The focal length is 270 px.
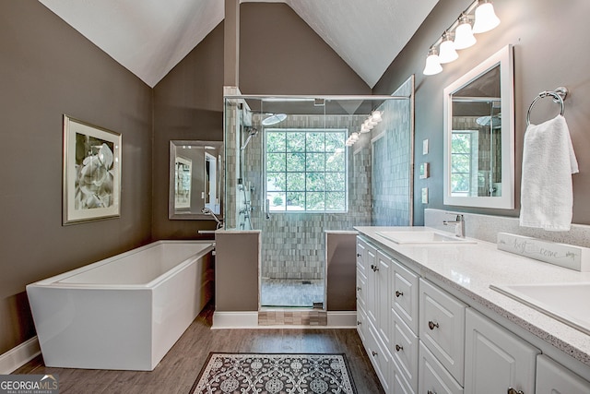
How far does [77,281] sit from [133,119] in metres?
1.91

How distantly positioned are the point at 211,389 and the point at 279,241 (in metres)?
1.48

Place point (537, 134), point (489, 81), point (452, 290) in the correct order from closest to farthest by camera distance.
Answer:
point (452, 290) < point (537, 134) < point (489, 81)

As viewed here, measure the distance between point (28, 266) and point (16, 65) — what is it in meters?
1.40

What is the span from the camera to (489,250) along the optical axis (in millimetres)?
1302

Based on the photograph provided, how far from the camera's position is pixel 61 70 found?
2176 mm

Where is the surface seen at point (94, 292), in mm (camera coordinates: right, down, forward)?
(-1338, 634, 1795)

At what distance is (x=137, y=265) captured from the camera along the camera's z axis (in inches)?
115

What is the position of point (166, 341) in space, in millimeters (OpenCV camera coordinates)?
(-973, 1095, 2035)

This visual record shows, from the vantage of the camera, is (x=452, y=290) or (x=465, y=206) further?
(x=465, y=206)

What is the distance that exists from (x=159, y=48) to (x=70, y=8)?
3.35ft

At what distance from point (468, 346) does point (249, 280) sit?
195cm

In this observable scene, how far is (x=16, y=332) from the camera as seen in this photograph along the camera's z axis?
185 cm

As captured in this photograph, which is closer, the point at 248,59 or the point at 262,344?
the point at 262,344

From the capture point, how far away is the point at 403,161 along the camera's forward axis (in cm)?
257

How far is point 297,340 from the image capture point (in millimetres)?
2252

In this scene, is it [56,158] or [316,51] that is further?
[316,51]

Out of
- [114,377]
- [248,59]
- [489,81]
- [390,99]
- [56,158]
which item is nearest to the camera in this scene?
[489,81]

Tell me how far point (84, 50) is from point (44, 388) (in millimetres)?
2602

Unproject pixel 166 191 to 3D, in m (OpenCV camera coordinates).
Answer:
(-1.71, -0.07, 3.58)

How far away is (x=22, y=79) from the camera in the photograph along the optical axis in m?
1.87

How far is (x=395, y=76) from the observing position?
278 cm

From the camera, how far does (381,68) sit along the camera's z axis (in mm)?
3117
